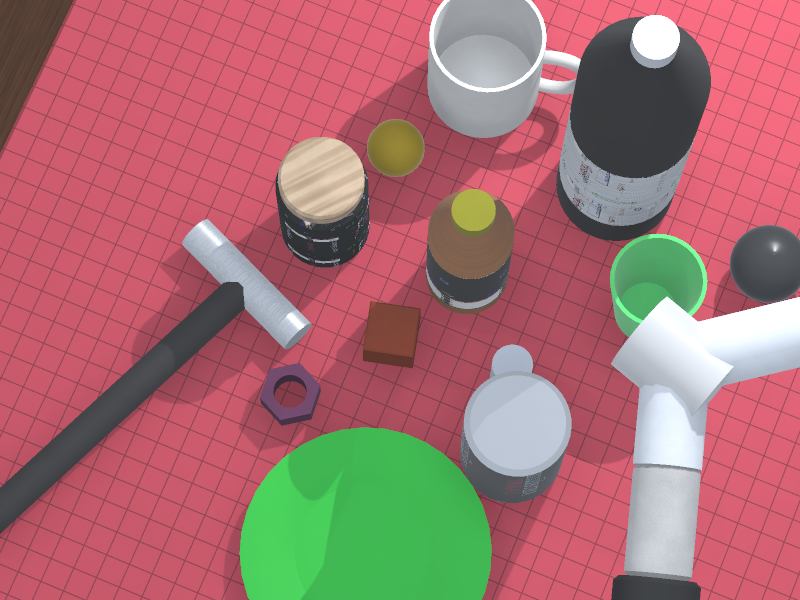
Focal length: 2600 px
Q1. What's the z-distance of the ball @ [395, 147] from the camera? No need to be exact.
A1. approx. 1.9 metres

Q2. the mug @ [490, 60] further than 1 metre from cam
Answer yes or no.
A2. yes

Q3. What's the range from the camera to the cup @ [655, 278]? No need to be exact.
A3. approx. 1.9 metres

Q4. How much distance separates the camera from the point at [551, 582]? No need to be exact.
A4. approx. 1.9 metres

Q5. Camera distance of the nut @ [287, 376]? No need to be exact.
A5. approx. 1.9 metres

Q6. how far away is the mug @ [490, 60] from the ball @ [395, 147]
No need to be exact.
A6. approx. 0.1 metres

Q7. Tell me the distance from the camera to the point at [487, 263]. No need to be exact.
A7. approx. 1.8 metres

